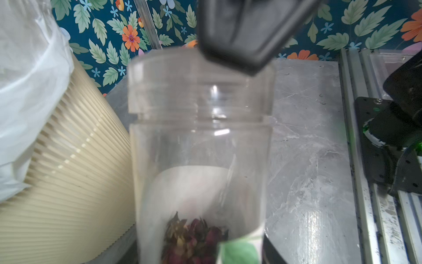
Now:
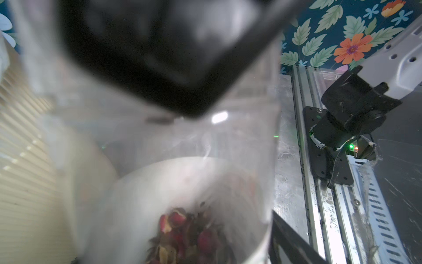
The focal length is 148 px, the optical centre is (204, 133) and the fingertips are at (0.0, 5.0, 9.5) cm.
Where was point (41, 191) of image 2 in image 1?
[97, 177]
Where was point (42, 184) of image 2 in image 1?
[97, 171]
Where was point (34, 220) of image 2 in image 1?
[92, 201]
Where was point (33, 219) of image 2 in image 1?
[92, 200]
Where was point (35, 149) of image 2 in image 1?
[92, 140]
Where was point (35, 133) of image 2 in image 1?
[92, 127]
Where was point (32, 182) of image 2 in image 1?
[90, 169]
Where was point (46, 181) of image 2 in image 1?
[100, 169]
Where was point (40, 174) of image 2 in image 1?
[96, 162]
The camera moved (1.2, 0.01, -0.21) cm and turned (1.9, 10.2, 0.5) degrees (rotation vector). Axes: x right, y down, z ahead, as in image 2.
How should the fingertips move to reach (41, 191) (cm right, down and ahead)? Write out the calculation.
Same point in image 1: (97, 177)
Lens distortion: small
Without the rotation = (97, 177) rotated by (-1.9, -10.2, -0.5) degrees = (49, 192)
Disparity in x = 49 - 41 = 8 px, too small to triangulate
Depth by eye ≈ 15.6 cm
Right of the camera ≈ -17.3 cm
Down from the camera ≈ 5.8 cm
Offset = (right, down, depth) - fingertips = (-17.3, 5.8, 15.6) - (0.0, 5.0, 9.5) = (-17.3, 0.8, 6.1) cm
If I closed now, would that point be between the fingertips? no
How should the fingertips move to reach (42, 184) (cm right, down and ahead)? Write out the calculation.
Same point in image 1: (97, 171)
Lens distortion: small
Without the rotation = (97, 171) rotated by (-1.9, -10.2, -0.5) degrees = (49, 184)
Disparity in x = 49 - 42 = 7 px, too small to triangulate
Depth by eye ≈ 15.6 cm
Right of the camera ≈ -17.2 cm
Down from the camera ≈ 5.1 cm
Offset = (right, down, depth) - fingertips = (-17.2, 5.1, 15.6) - (0.0, 5.0, 9.5) = (-17.2, 0.1, 6.1) cm
If I closed now, would that point be between the fingertips? no
